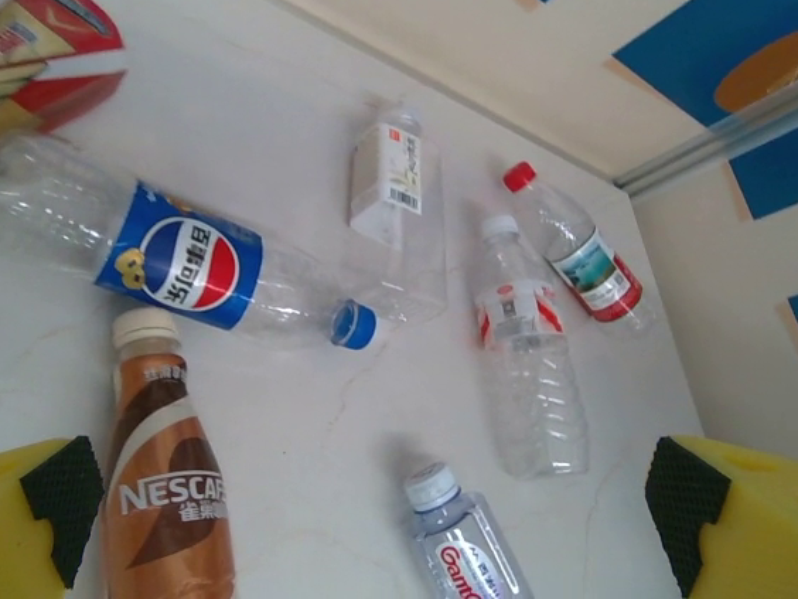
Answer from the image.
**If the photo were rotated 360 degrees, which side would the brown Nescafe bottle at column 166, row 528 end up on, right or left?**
Left

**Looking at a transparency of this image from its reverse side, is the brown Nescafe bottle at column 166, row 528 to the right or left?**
Right

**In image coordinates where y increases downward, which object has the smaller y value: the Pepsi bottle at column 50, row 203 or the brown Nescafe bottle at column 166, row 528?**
The Pepsi bottle

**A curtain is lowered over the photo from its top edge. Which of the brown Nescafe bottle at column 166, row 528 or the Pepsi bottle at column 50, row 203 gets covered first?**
The Pepsi bottle

